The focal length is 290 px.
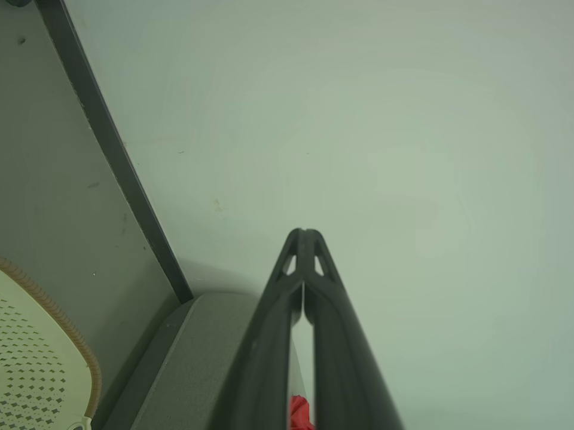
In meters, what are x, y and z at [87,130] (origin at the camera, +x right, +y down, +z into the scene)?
(-0.405, -0.172, 0.600)

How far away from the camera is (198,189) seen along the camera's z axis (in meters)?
0.656

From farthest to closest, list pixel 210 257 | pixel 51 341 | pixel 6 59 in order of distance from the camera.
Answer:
pixel 210 257 → pixel 6 59 → pixel 51 341

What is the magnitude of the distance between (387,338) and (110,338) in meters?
0.721

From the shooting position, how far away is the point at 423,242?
649 mm

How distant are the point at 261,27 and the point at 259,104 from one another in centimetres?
12.2

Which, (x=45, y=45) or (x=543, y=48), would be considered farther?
(x=45, y=45)

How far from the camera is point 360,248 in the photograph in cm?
68.6

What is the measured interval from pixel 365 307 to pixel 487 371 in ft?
1.589

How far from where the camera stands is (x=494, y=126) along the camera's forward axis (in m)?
0.497

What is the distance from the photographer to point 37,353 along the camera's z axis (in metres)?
0.385

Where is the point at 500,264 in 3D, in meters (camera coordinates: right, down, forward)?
(0.501, 0.117, 0.635)

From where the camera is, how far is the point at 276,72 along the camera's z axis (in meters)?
0.511

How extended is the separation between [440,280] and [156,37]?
79.2 centimetres

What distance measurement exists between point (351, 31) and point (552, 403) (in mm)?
1325

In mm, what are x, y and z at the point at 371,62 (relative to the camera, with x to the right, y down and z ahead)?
(143, -257, 484)

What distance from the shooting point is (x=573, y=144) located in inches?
18.96

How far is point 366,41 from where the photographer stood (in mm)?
469

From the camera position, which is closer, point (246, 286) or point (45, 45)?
point (45, 45)

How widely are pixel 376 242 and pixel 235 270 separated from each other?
0.374m

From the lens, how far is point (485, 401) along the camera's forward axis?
929 mm

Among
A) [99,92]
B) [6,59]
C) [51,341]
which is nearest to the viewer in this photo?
[51,341]
